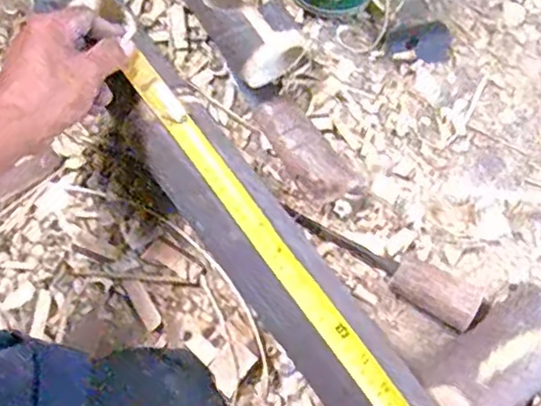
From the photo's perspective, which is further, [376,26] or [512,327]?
[376,26]

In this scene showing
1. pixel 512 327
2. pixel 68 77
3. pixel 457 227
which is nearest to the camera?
pixel 68 77

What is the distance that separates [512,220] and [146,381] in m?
0.371

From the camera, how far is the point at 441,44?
0.614 m

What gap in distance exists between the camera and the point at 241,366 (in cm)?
54.6

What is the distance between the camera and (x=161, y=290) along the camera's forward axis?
570mm

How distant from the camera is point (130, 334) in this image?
0.565m

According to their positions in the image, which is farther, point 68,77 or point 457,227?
point 457,227

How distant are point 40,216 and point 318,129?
0.266 m

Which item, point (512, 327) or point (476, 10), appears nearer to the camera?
point (512, 327)

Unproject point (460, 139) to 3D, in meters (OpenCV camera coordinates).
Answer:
(0.185, -0.063, 0.596)

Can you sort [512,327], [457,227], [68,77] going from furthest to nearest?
[457,227] → [512,327] → [68,77]

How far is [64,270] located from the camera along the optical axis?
55.7 cm

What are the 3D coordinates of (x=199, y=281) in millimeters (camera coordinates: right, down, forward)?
(-65, 73, 570)

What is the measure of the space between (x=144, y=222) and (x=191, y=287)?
7.3 centimetres

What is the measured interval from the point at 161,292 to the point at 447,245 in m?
0.270

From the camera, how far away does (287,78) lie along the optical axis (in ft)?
1.935

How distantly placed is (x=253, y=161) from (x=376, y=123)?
125mm

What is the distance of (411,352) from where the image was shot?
557 mm

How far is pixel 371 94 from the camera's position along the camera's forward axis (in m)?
0.602

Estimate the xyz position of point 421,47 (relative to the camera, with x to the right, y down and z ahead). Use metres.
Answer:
(0.151, -0.156, 0.611)

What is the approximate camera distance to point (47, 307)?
1.842 feet

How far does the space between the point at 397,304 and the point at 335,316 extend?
11.9 centimetres
